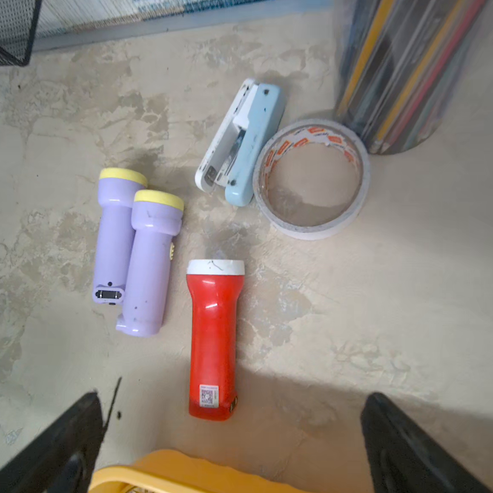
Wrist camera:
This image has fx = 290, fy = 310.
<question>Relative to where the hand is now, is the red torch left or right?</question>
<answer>left</answer>
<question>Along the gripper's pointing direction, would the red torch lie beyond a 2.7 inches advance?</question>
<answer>yes</answer>
